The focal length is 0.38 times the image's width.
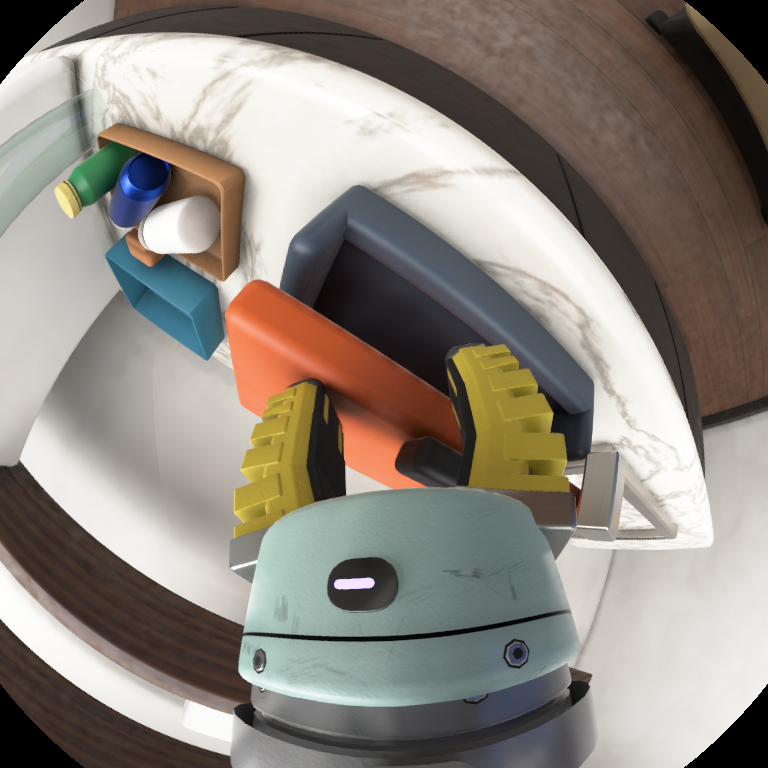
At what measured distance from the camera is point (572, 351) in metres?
0.211

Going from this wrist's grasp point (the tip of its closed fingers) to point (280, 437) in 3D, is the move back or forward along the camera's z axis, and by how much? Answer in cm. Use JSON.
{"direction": "back", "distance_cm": 2.7}

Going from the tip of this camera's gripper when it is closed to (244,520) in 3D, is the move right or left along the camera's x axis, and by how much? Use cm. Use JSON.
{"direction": "left", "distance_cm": 4.2}

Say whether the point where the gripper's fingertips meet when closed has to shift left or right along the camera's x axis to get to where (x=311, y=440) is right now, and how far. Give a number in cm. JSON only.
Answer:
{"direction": "left", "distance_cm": 2.6}

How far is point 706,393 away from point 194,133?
2209mm

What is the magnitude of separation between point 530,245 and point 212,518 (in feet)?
2.682

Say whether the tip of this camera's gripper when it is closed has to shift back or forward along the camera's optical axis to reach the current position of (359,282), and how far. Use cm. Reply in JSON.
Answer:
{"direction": "forward", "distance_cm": 8.8}

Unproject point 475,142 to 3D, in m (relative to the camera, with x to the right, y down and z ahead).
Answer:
(0.056, -0.147, 0.130)

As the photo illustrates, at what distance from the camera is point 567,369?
0.651 feet

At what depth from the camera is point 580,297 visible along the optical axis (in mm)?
168

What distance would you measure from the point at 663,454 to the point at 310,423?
1.398ft

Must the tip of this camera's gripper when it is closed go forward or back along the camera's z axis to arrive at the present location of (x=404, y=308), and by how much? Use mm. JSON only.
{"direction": "forward", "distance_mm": 93}

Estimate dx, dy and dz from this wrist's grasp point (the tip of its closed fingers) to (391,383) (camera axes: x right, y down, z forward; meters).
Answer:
(0.000, -0.010, 0.010)

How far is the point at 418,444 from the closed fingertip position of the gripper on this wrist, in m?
0.019

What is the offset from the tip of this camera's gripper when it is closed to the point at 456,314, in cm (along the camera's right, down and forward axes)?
(4.3, -5.4, 6.4)

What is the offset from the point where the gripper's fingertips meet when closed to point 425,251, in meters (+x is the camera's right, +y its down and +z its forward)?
(0.022, -0.089, 0.045)

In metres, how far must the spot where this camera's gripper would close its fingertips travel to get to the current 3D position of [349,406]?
0.023

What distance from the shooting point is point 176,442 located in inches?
24.31

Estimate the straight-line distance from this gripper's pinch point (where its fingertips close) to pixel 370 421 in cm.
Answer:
2.3

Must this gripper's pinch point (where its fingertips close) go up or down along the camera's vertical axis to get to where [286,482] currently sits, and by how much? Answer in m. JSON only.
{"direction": "down", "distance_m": 0.017}
